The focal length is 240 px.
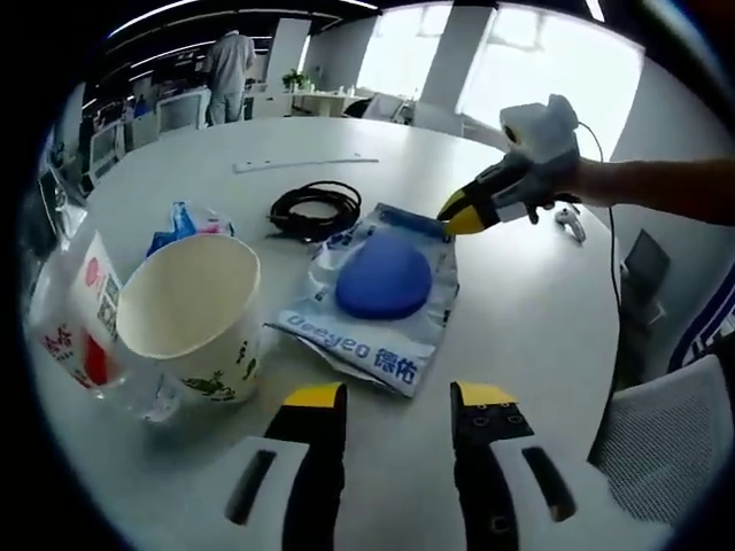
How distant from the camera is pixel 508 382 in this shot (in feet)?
0.56

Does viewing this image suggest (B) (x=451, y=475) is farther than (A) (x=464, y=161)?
No

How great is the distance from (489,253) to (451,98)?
2872 millimetres

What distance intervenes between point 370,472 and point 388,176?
1.404 ft

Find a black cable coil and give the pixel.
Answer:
(316,209)

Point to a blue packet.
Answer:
(182,223)

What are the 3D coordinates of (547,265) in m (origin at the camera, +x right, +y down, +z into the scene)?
(0.254, -0.027, 0.337)

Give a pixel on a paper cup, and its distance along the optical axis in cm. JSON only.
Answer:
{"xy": [190, 309], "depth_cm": 9.2}

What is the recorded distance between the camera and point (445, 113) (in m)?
1.34

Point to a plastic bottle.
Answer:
(70, 321)

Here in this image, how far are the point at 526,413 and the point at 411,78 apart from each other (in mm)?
3759

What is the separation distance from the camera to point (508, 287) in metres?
0.26

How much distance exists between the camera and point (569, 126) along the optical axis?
0.14m

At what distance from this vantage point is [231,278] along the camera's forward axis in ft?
0.32

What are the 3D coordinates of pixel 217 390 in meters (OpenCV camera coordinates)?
(-0.085, 0.053, 0.088)

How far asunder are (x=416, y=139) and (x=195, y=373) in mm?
915

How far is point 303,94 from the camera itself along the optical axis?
2.24m

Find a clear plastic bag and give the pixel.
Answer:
(365, 349)

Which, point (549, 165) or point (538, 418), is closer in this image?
point (538, 418)

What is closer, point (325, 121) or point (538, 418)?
point (538, 418)

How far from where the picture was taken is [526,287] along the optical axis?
275 mm

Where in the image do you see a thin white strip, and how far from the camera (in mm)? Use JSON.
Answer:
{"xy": [304, 163], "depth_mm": 380}

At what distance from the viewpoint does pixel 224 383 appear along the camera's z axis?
87mm
